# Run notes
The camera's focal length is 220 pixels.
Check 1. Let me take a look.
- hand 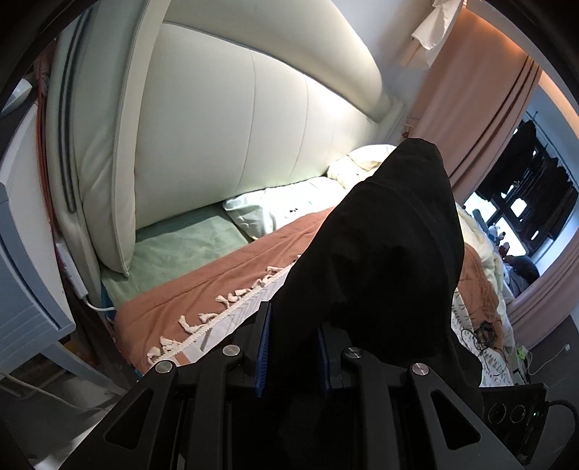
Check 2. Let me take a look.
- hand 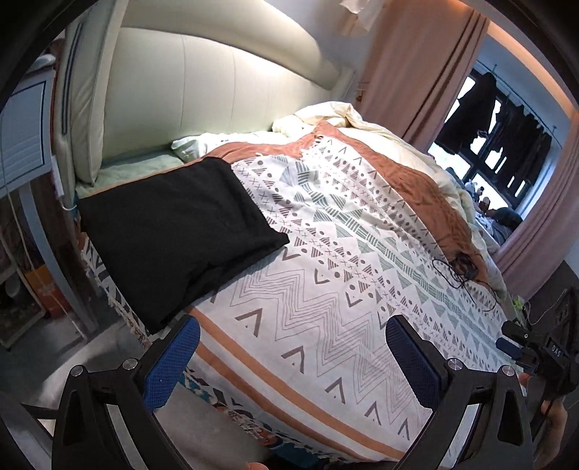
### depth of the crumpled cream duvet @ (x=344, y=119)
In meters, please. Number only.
1.100

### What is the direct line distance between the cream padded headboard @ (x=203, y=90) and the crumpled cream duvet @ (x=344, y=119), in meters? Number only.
0.851

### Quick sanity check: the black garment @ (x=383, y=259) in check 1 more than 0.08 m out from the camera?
yes

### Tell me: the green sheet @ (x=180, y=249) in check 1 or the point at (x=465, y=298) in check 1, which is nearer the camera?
green sheet @ (x=180, y=249) in check 1

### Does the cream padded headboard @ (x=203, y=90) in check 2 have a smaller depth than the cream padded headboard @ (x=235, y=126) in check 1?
no

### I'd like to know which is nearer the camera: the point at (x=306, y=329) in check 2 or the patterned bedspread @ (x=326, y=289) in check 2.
point at (x=306, y=329) in check 2

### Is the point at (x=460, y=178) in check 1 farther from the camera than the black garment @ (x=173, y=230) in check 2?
yes

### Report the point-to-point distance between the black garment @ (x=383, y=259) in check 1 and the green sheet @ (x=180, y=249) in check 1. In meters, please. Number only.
0.424

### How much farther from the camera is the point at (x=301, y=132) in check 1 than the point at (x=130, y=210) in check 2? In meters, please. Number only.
0.299

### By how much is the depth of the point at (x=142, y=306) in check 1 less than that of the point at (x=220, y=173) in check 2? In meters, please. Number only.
0.202

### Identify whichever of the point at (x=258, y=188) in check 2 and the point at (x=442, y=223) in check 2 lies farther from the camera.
point at (x=442, y=223) in check 2

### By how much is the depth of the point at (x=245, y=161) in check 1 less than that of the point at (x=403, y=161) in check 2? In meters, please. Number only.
0.429

